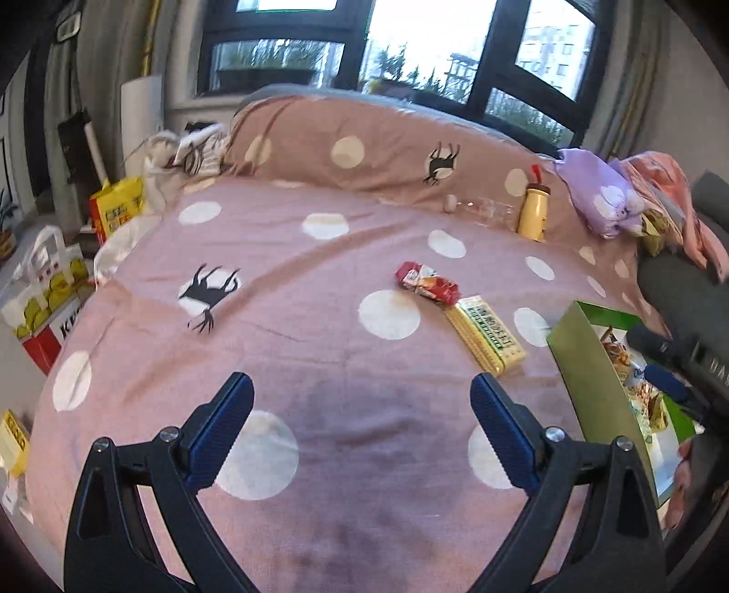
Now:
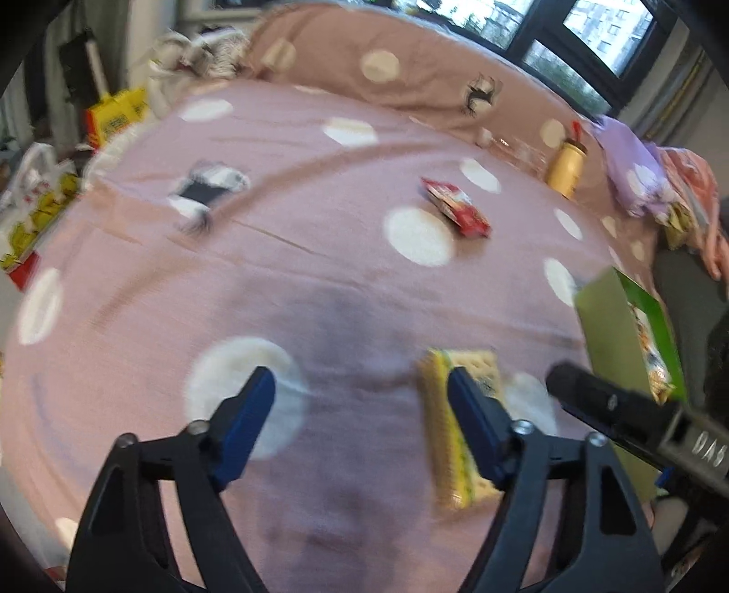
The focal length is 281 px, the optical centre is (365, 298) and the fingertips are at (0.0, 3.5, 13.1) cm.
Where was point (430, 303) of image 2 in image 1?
[400, 371]
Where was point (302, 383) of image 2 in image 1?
[294, 442]
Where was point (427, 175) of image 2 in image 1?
[396, 257]
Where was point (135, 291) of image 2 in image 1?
[157, 375]
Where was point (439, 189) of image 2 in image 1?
[407, 268]
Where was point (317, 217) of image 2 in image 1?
[300, 310]
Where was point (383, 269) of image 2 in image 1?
[357, 348]
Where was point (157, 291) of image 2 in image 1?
[176, 375]
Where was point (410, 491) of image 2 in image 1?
[388, 523]
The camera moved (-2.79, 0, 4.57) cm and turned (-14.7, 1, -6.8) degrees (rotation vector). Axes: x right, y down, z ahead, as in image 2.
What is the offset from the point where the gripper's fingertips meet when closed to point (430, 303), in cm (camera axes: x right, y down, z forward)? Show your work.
Match in image 1: (400, 371)
Lens distortion: small
Corrected for the turn = (400, 371) rotated by (14.7, -1, 6.8) degrees = (390, 301)
Disparity in x = 390 - 430 = -40 px
Pixels from centre = 390 - 365 = 25 px
Depth = (focal length * move right - pixels from centre * move ahead) / disparity = (281 * (-2.79) - 25 * 4.57) / (-40) = (-783.99 - 114.25) / (-40) = -898.24 / (-40) = 22.5 cm
Right of the camera = (x - centre x) * depth / focal length = (430 - 365) * 22.5 / 281 = 5.2 cm
Down from the camera = (y - centre y) * depth / focal length = (303 - 298) * 22.5 / 281 = 0.4 cm
From the fingertips = (right, down, depth) - fingertips = (5.2, 0.4, 22.5) - (0.0, 3.5, 13.1) = (5.2, -3.1, 9.4) cm
Between the fingers? no
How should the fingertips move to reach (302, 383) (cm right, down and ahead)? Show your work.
Match in image 1: (294, 442)
Lens distortion: too large to triangulate
Depth by eye: about 15.6 cm
Right of the camera: about -3.7 cm
Down from the camera: about 5.0 cm
From the fingertips = (right, down, depth) - fingertips = (-3.7, 5.0, 15.6) - (0.0, 3.5, 13.1) = (-3.7, 1.5, 2.5) cm
Between the fingers? no
